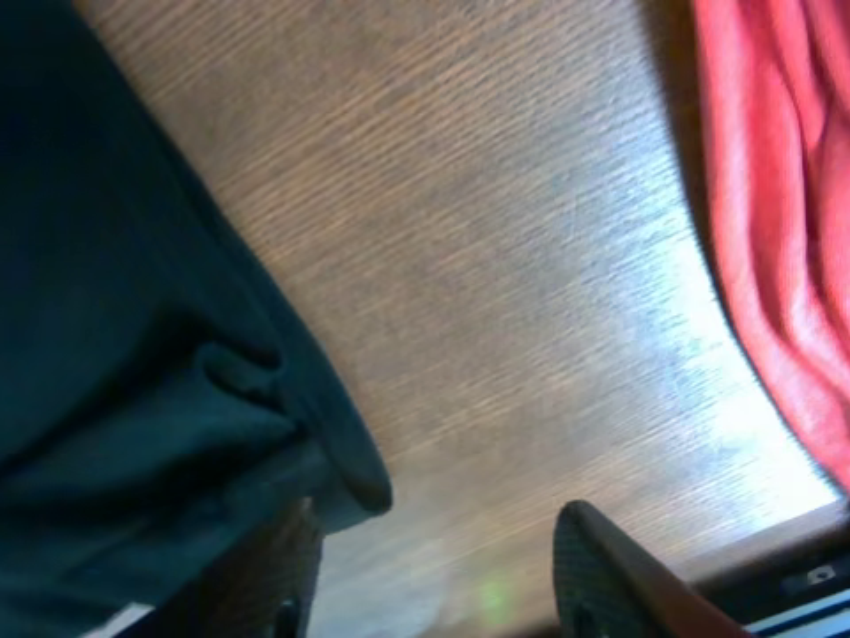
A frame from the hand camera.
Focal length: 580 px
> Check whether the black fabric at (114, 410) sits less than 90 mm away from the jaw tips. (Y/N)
N.
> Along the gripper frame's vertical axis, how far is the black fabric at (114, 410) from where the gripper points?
39 mm down.
